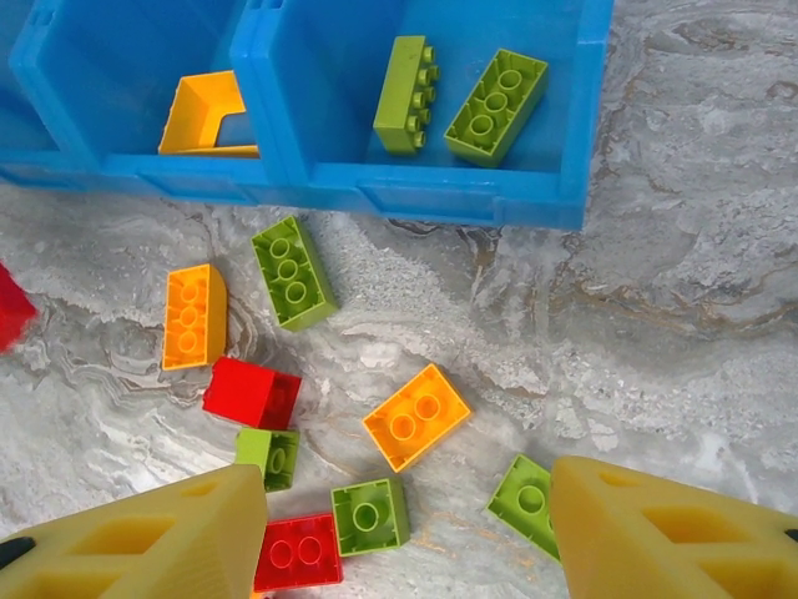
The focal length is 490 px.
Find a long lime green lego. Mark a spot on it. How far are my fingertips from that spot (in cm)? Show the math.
Where the fingertips would meet: pixel (406, 484), depth ≈ 9.3 cm
Long lime green lego: pixel (408, 92), depth ≈ 28.1 cm
Forward = object depth - fingertip depth = 28.1 - 9.3 = 18.8 cm
Right of the fingertips ≈ 0.3 cm
Down from the fingertips ≈ -15.5 cm
Straight-line distance = √(forward² + right² + down²) = √(18.8² + 0.3² + (-15.5)²) = 24.4 cm
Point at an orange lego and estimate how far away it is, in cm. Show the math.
Location: (428, 408)
Edges: (379, 448), (452, 388)
Size in pixels = √((452 - 379)² + (448 - 388)²) = 94 px
Actual size ≈ 4.8 cm
Distance = focal length × actual size / size in pixels = 490 × 4.8 / 94 = 25.0 cm
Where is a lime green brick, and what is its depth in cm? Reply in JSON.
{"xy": [269, 449], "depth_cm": 25.9}
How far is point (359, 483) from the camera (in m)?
0.241
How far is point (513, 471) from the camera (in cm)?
23.6
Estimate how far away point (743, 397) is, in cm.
22.4
